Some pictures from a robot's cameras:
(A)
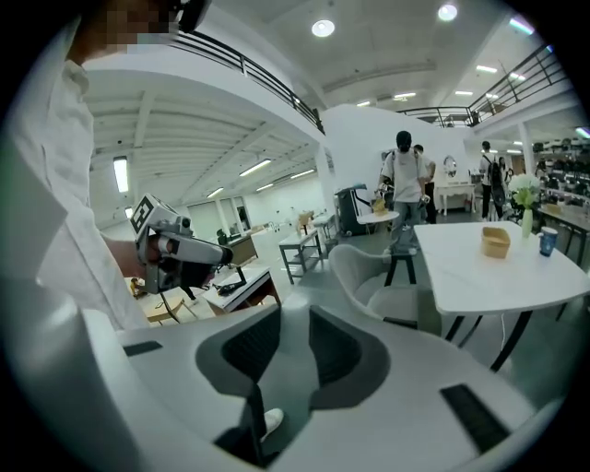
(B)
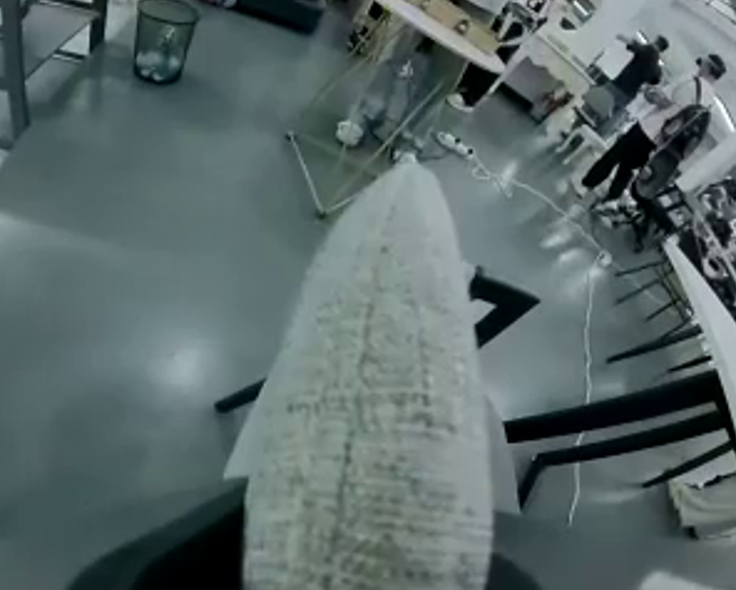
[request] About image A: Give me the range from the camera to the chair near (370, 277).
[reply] 75 cm
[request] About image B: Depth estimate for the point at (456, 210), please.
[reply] 179 cm
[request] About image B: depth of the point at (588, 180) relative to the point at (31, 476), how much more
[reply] 274 cm
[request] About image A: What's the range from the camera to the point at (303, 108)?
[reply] 292 cm
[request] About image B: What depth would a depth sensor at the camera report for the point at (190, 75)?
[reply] 129 cm
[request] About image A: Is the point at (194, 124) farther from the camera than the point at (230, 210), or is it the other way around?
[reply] the point at (230, 210)
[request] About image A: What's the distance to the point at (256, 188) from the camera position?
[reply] 554 cm
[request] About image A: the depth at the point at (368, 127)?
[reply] 304 cm
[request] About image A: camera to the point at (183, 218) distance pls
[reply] 21 cm
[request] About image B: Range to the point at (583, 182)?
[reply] 324 cm
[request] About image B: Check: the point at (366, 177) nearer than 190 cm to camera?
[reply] yes
